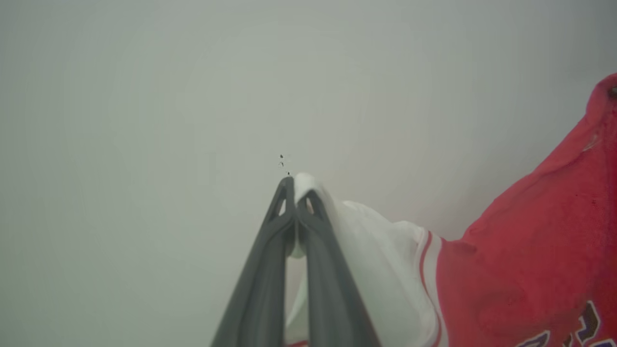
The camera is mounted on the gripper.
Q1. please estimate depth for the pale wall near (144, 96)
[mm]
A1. 314 mm.

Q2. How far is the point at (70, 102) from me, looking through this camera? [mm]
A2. 305 mm.

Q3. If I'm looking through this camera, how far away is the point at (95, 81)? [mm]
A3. 306 mm.

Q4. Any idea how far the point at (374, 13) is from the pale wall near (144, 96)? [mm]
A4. 346 mm.

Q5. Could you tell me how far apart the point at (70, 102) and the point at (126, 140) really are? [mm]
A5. 92 mm.

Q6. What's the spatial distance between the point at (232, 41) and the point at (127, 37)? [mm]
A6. 140 mm.

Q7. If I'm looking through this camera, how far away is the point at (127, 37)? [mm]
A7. 307 mm.

